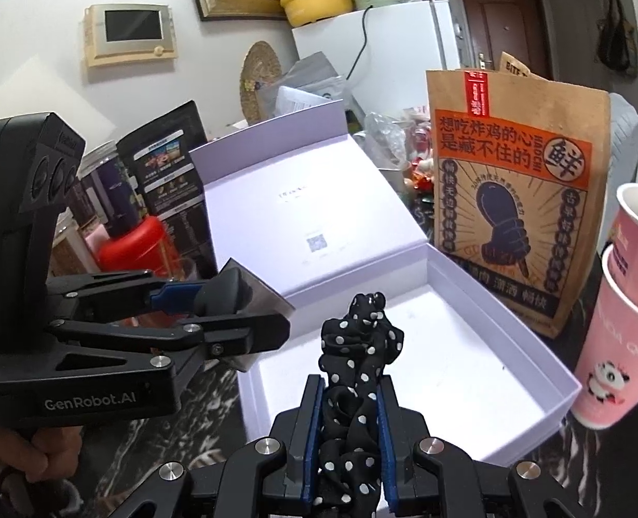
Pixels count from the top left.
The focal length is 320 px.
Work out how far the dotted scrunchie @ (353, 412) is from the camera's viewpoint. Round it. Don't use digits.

Nine centimetres

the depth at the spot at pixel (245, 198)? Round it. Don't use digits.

Forty centimetres

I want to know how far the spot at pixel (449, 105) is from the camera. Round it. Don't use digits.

Twenty-three centimetres

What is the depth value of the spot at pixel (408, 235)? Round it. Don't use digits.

Thirty-three centimetres

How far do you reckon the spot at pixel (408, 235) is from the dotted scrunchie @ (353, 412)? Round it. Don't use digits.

Twenty-six centimetres

